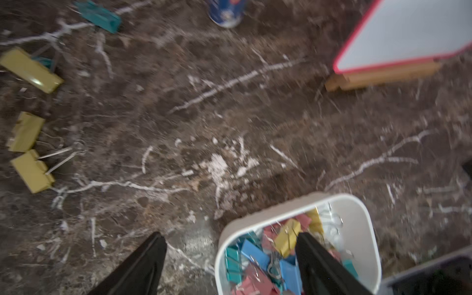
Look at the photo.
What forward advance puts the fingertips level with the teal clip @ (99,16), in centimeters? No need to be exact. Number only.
24
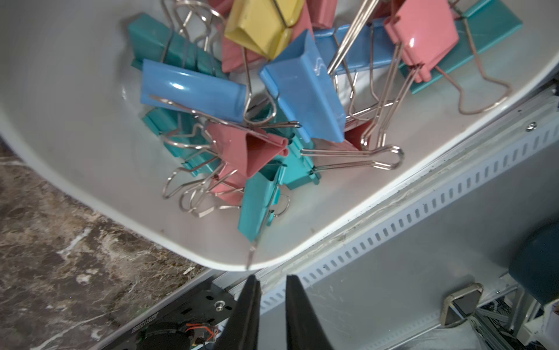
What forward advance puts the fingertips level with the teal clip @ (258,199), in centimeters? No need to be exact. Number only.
5
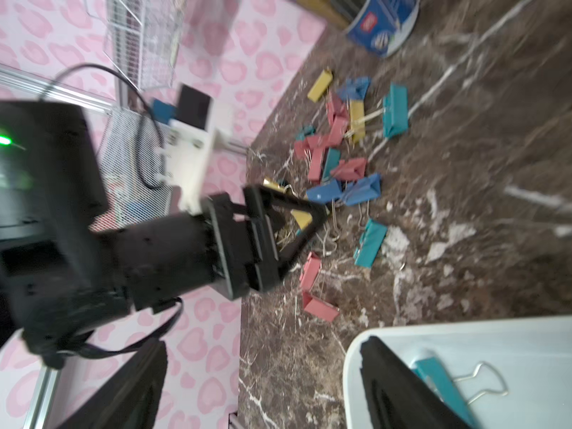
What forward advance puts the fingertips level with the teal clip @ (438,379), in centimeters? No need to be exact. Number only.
6
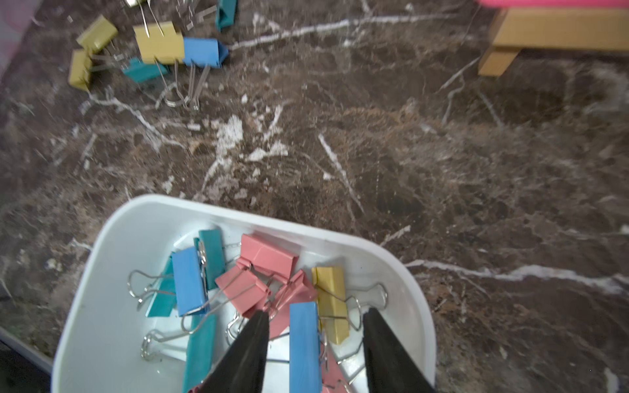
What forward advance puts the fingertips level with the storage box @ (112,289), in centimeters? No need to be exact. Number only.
7
